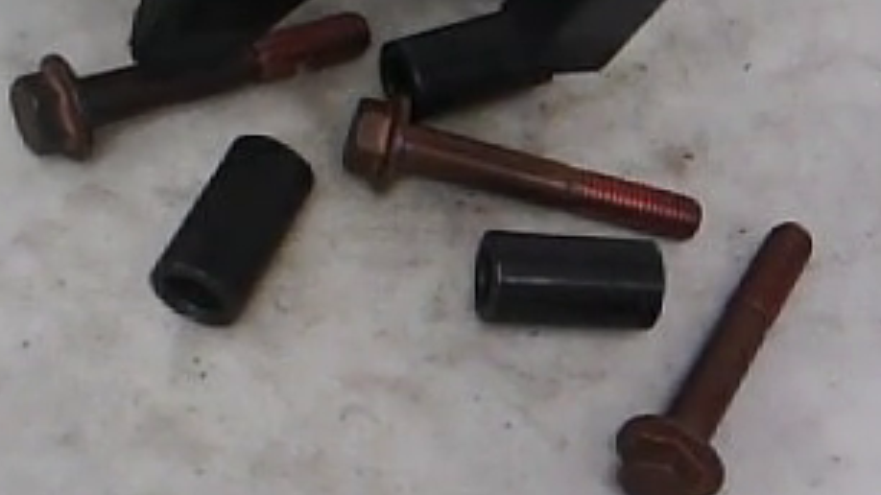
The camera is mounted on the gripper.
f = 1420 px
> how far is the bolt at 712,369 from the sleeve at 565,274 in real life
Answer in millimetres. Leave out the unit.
33
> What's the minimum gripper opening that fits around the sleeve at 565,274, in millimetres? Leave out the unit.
17
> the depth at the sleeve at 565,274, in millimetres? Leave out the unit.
267
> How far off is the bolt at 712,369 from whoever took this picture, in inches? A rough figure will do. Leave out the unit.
11
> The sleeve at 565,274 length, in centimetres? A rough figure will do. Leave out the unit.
4
